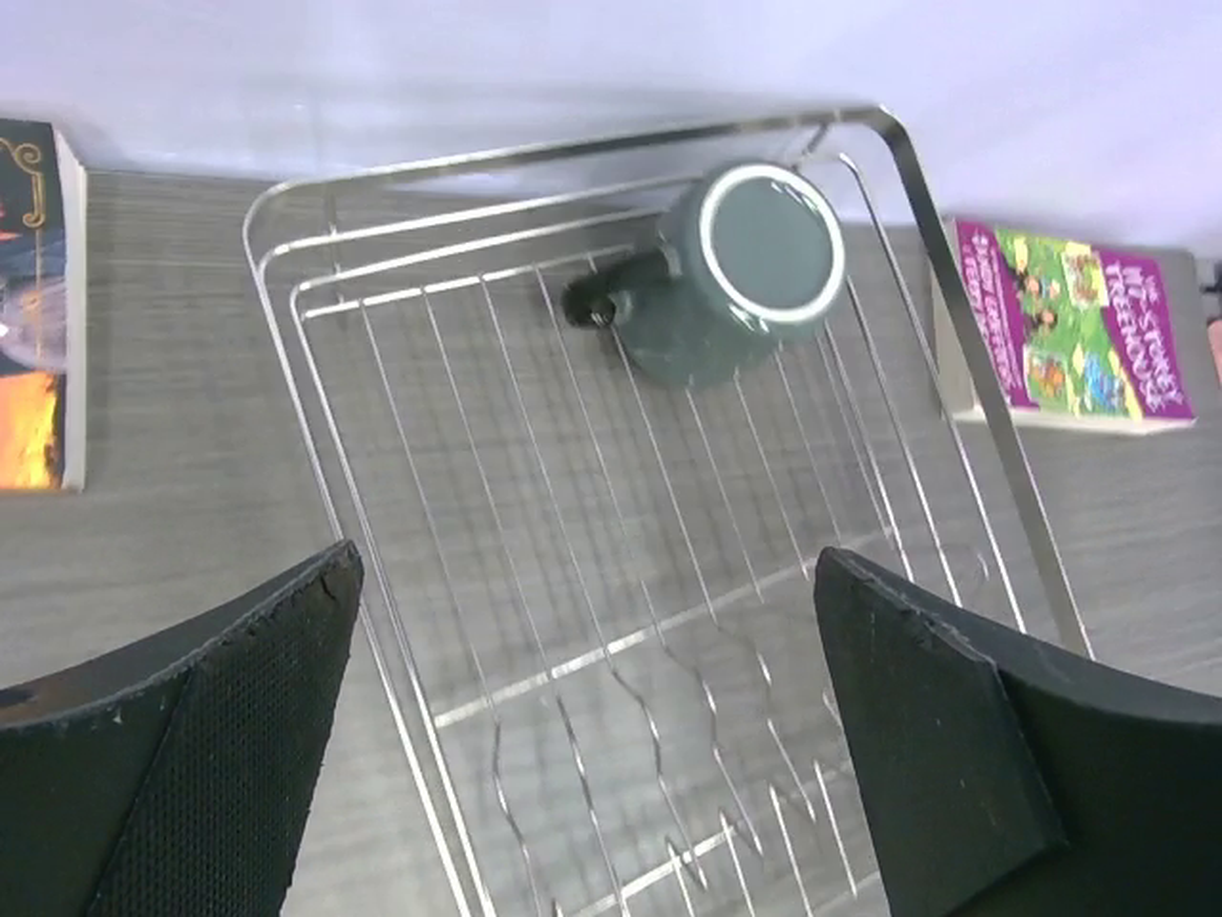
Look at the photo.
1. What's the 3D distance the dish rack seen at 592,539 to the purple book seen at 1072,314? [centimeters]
~37.3cm.
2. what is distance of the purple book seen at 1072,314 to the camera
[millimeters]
~509mm.
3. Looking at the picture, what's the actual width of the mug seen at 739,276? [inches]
~3.1in.
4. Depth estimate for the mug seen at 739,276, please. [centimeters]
~31.5cm.
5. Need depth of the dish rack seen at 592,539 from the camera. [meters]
~0.395m.
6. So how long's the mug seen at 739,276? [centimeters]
~11.8cm.
